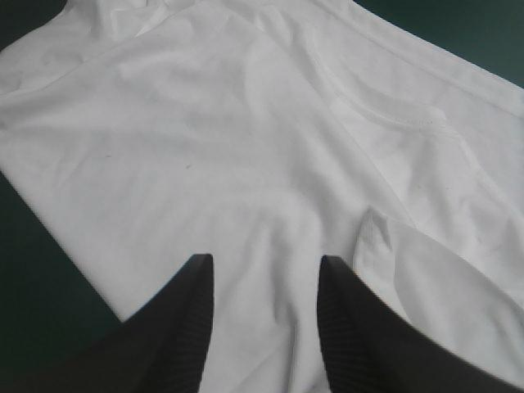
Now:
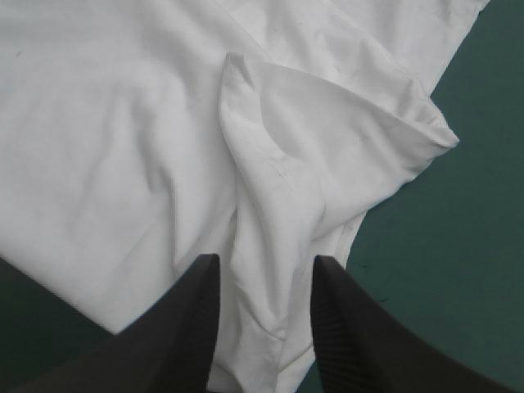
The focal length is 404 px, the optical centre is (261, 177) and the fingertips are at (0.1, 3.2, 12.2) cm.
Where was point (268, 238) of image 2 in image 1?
out of view
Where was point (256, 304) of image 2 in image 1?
out of view
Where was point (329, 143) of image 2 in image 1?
[461, 327]
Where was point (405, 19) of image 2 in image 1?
out of view
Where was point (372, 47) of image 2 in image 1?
[519, 228]
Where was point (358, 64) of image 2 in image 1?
[502, 239]
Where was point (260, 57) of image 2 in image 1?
[401, 218]
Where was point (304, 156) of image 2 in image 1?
[433, 332]
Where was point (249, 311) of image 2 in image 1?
out of view
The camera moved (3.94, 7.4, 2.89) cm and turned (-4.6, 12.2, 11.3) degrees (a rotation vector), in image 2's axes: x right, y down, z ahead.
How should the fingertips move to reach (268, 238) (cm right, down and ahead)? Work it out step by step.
In image 1: out of view, so can't triangulate
Depth ~ 21.9 cm
Right of the camera = (x - centre x) * depth / focal length = (268 - 261) * 21.9 / 404 = 0.4 cm
Down from the camera = (y - centre y) * depth / focal length = (238 - 177) * 21.9 / 404 = 3.3 cm
Offset = (right, down, depth) - fingertips = (0.4, 3.3, 21.9) - (0.1, 3.2, 12.2) = (0.3, 0.1, 9.7) cm
Between the fingers? no
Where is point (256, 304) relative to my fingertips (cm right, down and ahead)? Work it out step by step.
In image 1: out of view, so can't triangulate
Depth ~ 20.4 cm
Right of the camera = (x - centre x) * depth / focal length = (256 - 261) * 20.4 / 404 = -0.3 cm
Down from the camera = (y - centre y) * depth / focal length = (304 - 177) * 20.4 / 404 = 6.4 cm
Offset = (right, down, depth) - fingertips = (-0.3, 6.4, 20.4) - (0.1, 3.2, 12.2) = (-0.4, 3.2, 8.2) cm
Between the fingers? no
